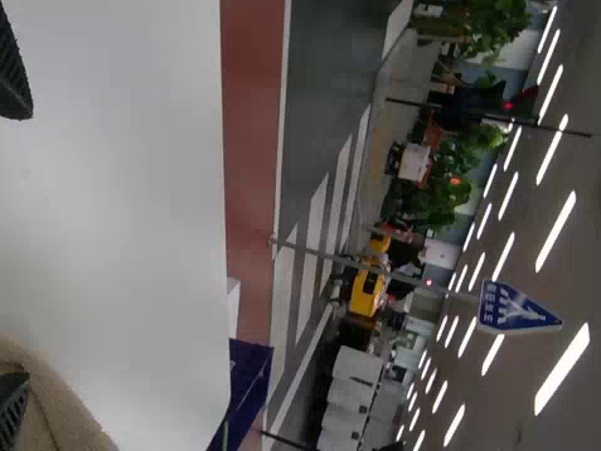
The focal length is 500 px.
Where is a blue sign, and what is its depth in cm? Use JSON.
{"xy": [509, 313], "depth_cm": 308.3}
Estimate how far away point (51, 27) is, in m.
0.312
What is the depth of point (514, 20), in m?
7.393
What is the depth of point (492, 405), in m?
6.254
